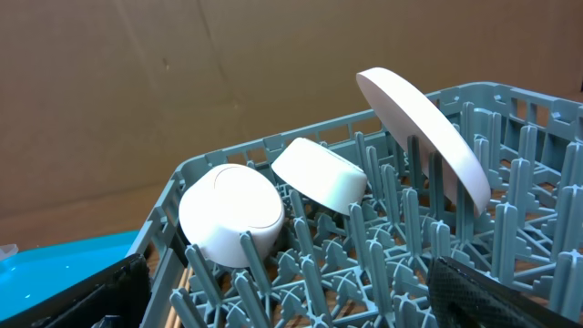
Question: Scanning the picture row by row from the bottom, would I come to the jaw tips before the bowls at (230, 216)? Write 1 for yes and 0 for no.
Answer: 1

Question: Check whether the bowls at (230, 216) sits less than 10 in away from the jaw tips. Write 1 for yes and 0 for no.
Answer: 1

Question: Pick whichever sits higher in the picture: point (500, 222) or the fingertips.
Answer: point (500, 222)

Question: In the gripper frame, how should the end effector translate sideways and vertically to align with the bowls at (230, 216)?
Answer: left by 2.3 in; down by 3.8 in

